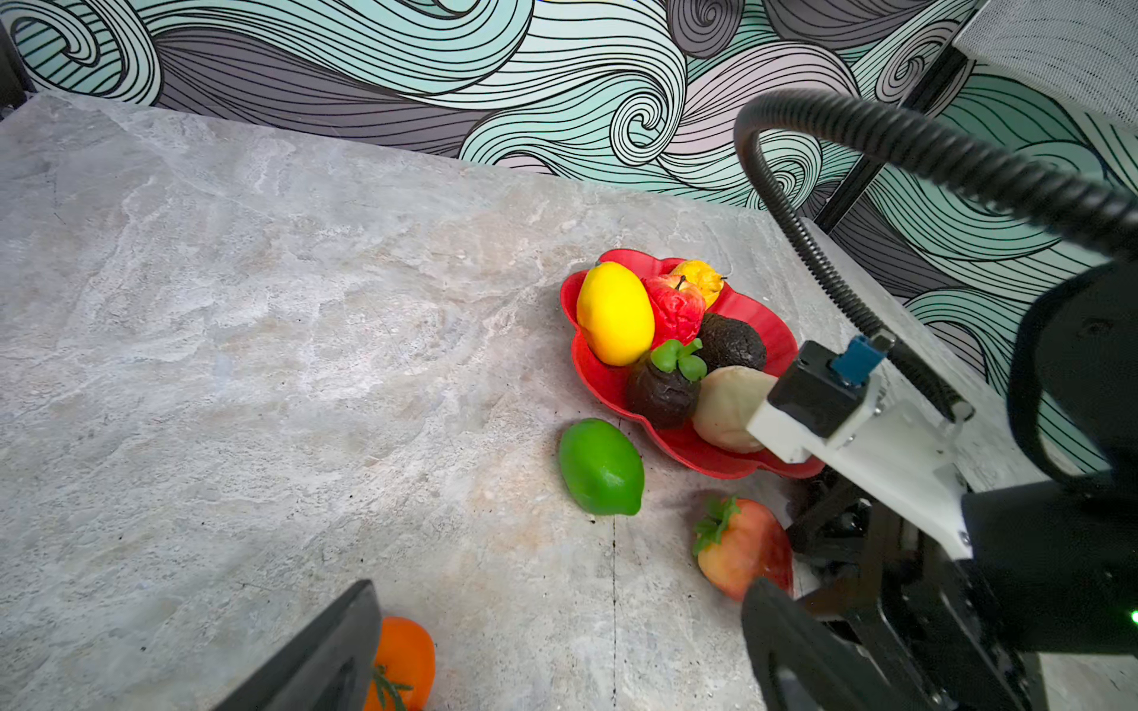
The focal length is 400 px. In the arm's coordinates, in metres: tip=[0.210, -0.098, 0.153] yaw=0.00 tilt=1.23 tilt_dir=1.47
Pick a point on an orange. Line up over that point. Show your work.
Orange: at (400, 661)
Where the gripper would land: (475, 686)
Error right in the picture ≈ -0.037 m
Error up in the picture ≈ 0.005 m
Picture right, in the arm's axes = (cos(yaw), sin(yaw)) = (cos(0.00), sin(0.00)) = (1.000, 0.000)
Picture up, in the arm's axes = (-sin(yaw), cos(yaw)) = (0.000, 1.000)
Move = error right * picture right + error up * picture up = -0.037 * (1.000, 0.000) + 0.005 * (0.000, 1.000) = (-0.037, 0.005) m
Target = tip + move = (0.210, -0.098) + (-0.037, 0.005) = (0.173, -0.093) m
Distance to move = sqrt((-0.037)^2 + 0.005^2) = 0.037 m
Lined up before the move (within 0.02 m)? 0.037 >= 0.02, so no
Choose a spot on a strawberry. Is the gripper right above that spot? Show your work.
Strawberry: at (741, 548)
Where the gripper would land: (475, 686)
Error right in the picture ≈ 0.153 m
Error up in the picture ≈ 0.063 m
Picture right, in the arm's axes = (cos(yaw), sin(yaw)) = (cos(0.00), sin(0.00)) = (1.000, 0.000)
Picture up, in the arm's axes = (-sin(yaw), cos(yaw)) = (0.000, 1.000)
Move = error right * picture right + error up * picture up = 0.153 * (1.000, 0.000) + 0.063 * (0.000, 1.000) = (0.153, 0.063) m
Target = tip + move = (0.210, -0.098) + (0.153, 0.063) = (0.363, -0.035) m
Distance to move = sqrt(0.153^2 + 0.063^2) = 0.165 m
Lined up (within 0.02 m)? 0.165 >= 0.02, so no
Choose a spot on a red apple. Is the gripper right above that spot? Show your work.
Red apple: at (674, 304)
Where the gripper would land: (475, 686)
Error right in the picture ≈ 0.134 m
Error up in the picture ≈ 0.249 m
Picture right, in the arm's axes = (cos(yaw), sin(yaw)) = (cos(0.00), sin(0.00)) = (1.000, 0.000)
Picture up, in the arm's axes = (-sin(yaw), cos(yaw)) = (0.000, 1.000)
Move = error right * picture right + error up * picture up = 0.134 * (1.000, 0.000) + 0.249 * (0.000, 1.000) = (0.134, 0.249) m
Target = tip + move = (0.210, -0.098) + (0.134, 0.249) = (0.344, 0.151) m
Distance to move = sqrt(0.134^2 + 0.249^2) = 0.283 m
Lined up (within 0.02 m)? 0.283 >= 0.02, so no
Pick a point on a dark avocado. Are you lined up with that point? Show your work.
Dark avocado: at (732, 341)
Where the gripper would land: (475, 686)
Error right in the picture ≈ 0.197 m
Error up in the picture ≈ 0.235 m
Picture right, in the arm's axes = (cos(yaw), sin(yaw)) = (cos(0.00), sin(0.00)) = (1.000, 0.000)
Picture up, in the arm's axes = (-sin(yaw), cos(yaw)) = (0.000, 1.000)
Move = error right * picture right + error up * picture up = 0.197 * (1.000, 0.000) + 0.235 * (0.000, 1.000) = (0.197, 0.235) m
Target = tip + move = (0.210, -0.098) + (0.197, 0.235) = (0.407, 0.137) m
Distance to move = sqrt(0.197^2 + 0.235^2) = 0.307 m
Lined up (within 0.02 m)? 0.307 >= 0.02, so no
